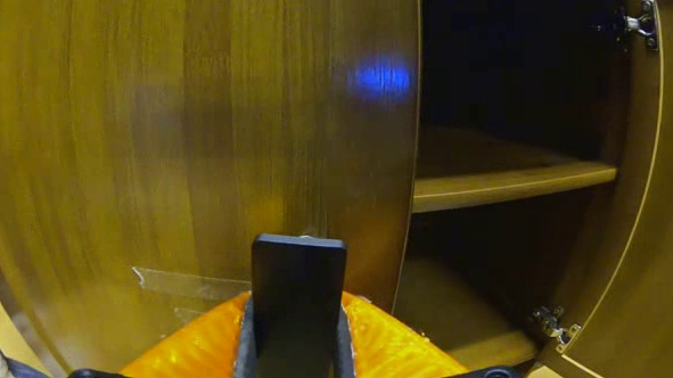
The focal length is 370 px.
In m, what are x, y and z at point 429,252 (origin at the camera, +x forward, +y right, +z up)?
(0.637, 0.169, -0.133)

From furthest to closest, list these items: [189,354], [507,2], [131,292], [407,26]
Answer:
[507,2]
[131,292]
[407,26]
[189,354]

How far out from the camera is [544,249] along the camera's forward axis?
384mm

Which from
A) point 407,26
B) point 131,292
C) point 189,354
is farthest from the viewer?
point 131,292

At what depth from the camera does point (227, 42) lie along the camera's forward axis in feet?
0.400

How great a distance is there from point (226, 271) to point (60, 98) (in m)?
0.121

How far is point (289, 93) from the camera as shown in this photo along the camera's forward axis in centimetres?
13.1

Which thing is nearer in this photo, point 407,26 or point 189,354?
point 189,354

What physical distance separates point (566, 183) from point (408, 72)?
0.621 ft

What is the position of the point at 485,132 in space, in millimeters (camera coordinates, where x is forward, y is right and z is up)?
(422, 187, 73)

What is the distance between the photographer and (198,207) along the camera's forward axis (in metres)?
0.150

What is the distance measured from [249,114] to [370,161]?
0.051 metres

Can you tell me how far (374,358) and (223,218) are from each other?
0.091 m

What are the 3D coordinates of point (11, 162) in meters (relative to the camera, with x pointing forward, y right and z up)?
(0.137, -0.171, 0.008)

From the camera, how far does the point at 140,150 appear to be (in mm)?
138

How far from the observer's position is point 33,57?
0.381 feet

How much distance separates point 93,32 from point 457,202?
0.721 ft

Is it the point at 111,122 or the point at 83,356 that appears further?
the point at 83,356

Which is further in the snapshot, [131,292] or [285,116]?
[131,292]

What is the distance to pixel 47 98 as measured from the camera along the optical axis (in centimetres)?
12.6

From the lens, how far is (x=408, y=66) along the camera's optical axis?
0.126m

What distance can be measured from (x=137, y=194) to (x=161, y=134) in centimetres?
3.5

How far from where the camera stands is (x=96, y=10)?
0.111 m
